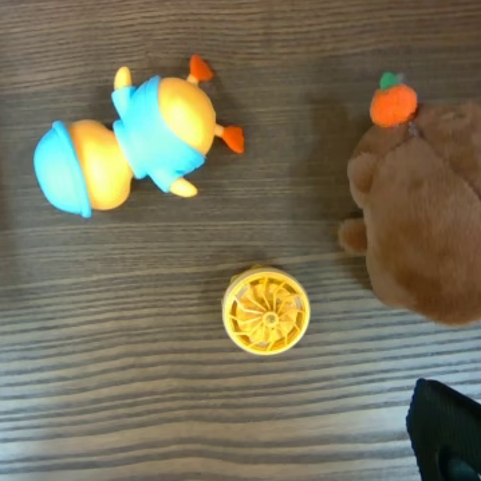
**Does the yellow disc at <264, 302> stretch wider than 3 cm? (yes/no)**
Yes.

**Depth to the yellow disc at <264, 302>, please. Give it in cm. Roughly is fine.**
25 cm.

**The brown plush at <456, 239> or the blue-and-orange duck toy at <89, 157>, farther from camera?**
The blue-and-orange duck toy.

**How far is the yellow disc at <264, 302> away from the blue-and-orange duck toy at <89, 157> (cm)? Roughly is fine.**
13 cm.

